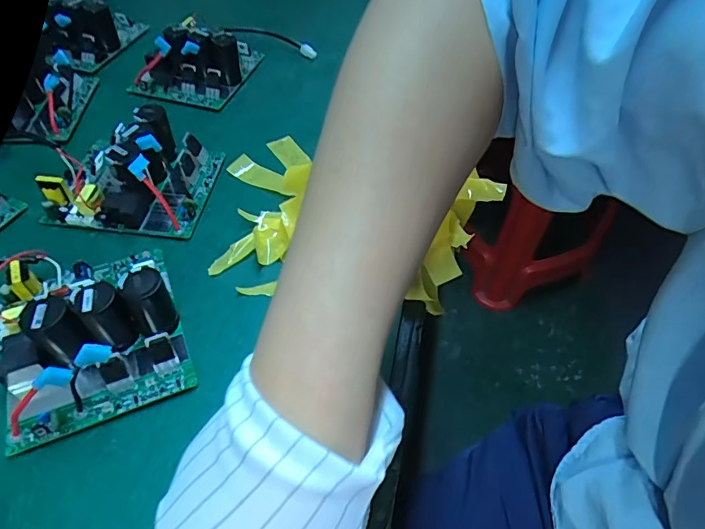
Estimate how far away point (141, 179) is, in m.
0.405
